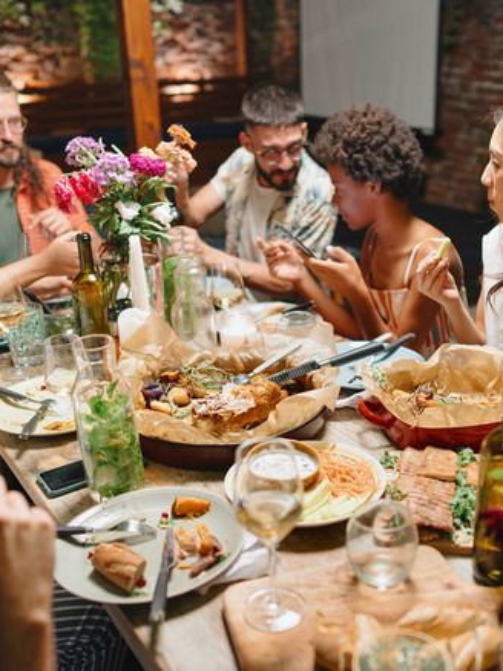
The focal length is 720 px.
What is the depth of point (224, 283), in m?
2.281
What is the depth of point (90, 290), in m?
2.137
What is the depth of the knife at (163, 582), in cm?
115.5
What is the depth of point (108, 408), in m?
1.443
